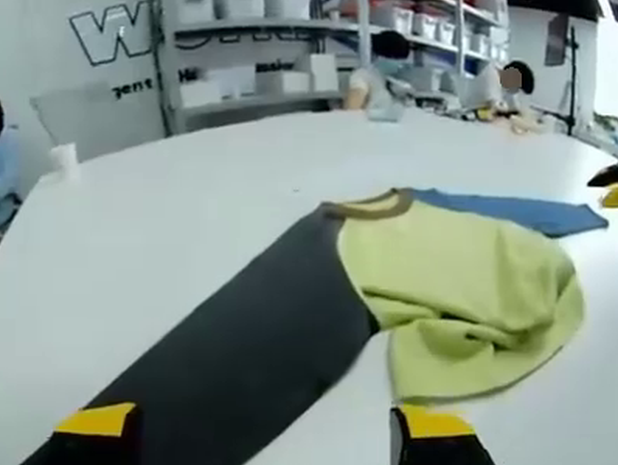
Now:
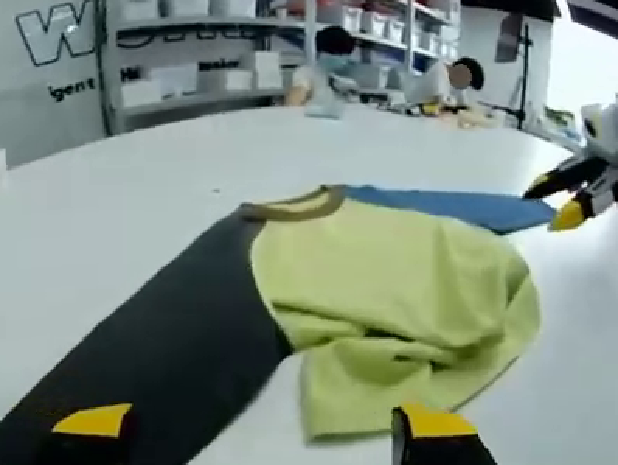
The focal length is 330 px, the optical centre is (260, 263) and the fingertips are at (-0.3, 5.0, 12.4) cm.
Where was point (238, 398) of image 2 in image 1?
[336, 368]
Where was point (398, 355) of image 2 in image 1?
[468, 334]
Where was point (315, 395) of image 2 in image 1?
[402, 365]
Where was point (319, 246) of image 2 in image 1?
[395, 242]
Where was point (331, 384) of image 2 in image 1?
[414, 357]
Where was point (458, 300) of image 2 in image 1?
[516, 292]
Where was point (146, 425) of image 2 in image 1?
[242, 396]
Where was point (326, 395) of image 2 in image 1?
[410, 365]
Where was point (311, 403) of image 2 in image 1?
[398, 372]
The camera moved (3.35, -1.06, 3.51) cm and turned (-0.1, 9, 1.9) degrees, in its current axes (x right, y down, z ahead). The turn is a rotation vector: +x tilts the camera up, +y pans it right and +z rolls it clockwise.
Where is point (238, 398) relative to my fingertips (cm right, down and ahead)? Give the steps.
Same point in image 1: (336, 368)
Lens distortion: too large to triangulate
Estimated depth ≈ 18.4 cm
Right of the camera ≈ -1.3 cm
Down from the camera ≈ 8.0 cm
Offset = (right, down, depth) − fingertips = (-1.3, 8.0, 18.4) − (-0.3, 5.0, 12.4) = (-1.0, 3.0, 6.0) cm
Is that point where the fingertips would close? no
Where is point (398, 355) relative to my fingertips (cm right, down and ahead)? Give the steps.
Same point in image 1: (468, 334)
Lens distortion: too large to triangulate
Estimated depth ≈ 18.7 cm
Right of the camera ≈ 8.6 cm
Down from the camera ≈ 5.7 cm
Offset = (right, down, depth) − fingertips = (8.6, 5.7, 18.7) − (-0.3, 5.0, 12.4) = (8.9, 0.7, 6.3) cm
Is that point where the fingertips would close? no
